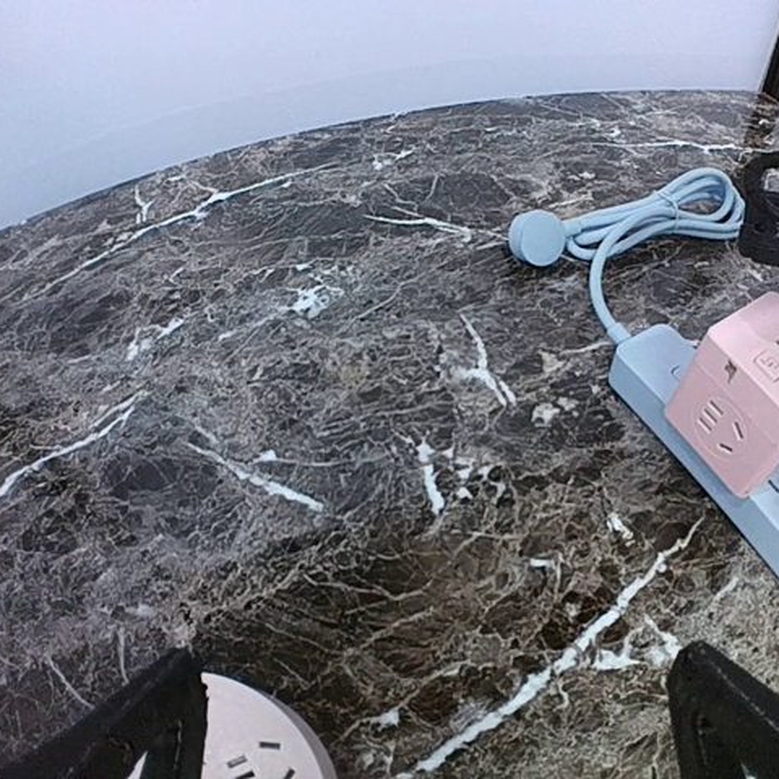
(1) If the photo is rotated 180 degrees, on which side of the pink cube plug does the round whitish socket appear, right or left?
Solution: Right.
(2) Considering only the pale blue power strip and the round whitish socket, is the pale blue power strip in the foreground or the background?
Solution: The background.
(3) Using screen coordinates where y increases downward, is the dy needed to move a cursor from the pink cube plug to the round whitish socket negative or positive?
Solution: Positive.
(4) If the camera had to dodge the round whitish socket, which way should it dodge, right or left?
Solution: Right.
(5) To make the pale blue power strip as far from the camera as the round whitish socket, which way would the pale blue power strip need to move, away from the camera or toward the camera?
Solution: Toward the camera.
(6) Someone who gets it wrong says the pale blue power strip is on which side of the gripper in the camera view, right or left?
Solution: Left.
